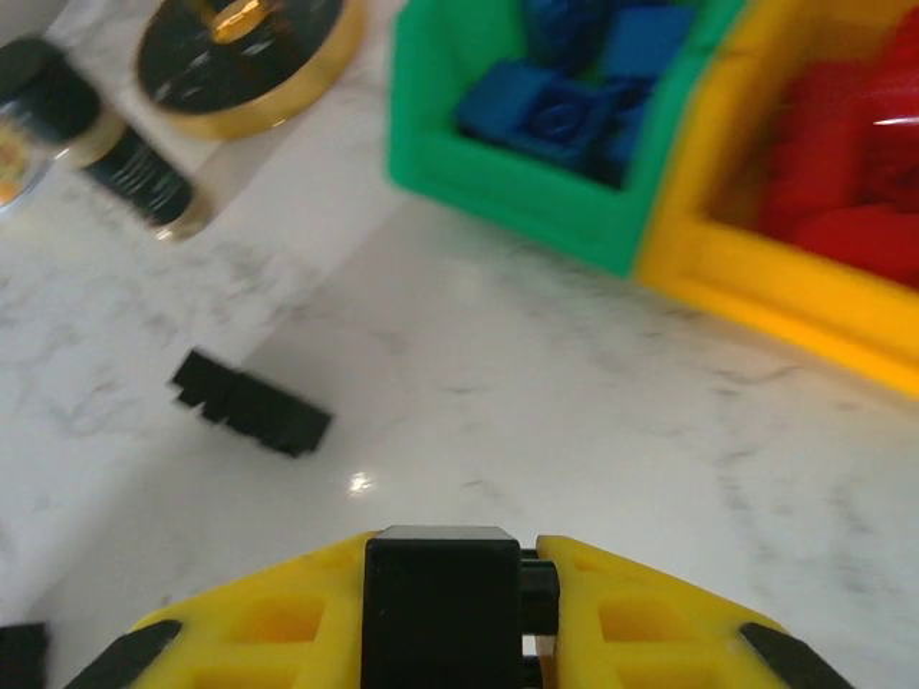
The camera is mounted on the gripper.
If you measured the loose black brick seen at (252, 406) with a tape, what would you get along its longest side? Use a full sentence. Physically, the loose black brick seen at (252, 406) is about 69 mm in length.
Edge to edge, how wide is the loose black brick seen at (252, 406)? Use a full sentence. The loose black brick seen at (252, 406) measures 23 mm across.
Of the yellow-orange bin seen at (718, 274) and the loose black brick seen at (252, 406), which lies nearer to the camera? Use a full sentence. The nearer to the camera, of the yellow-orange bin seen at (718, 274) and the loose black brick seen at (252, 406), is the yellow-orange bin.
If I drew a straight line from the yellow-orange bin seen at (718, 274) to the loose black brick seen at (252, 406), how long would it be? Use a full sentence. The real-world distance between the yellow-orange bin seen at (718, 274) and the loose black brick seen at (252, 406) is approximately 182 mm.
